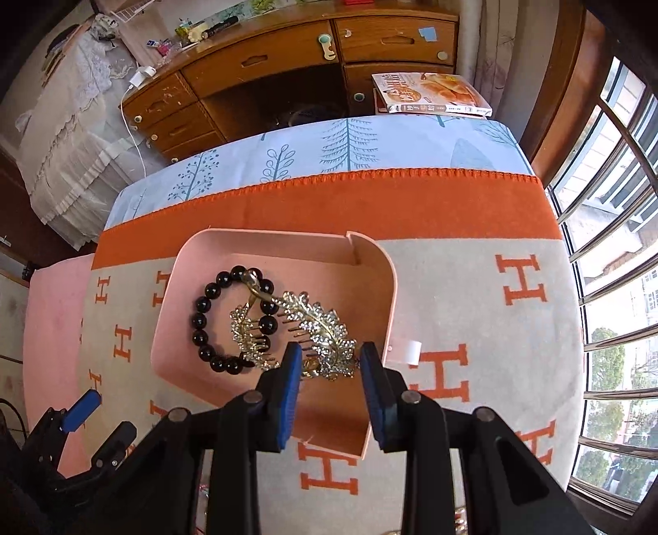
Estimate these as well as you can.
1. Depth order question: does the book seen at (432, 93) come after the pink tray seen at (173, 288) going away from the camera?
yes
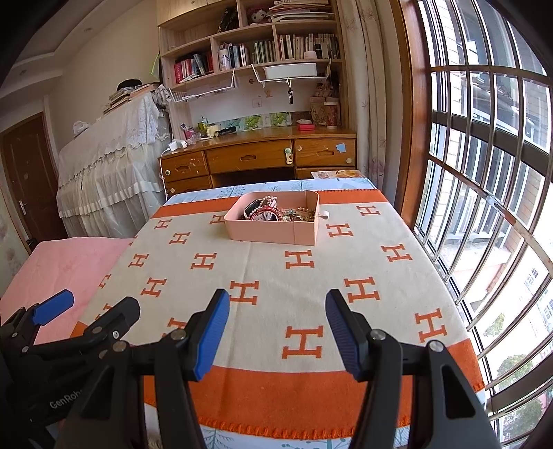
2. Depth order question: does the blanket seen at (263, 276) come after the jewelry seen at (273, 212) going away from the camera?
no
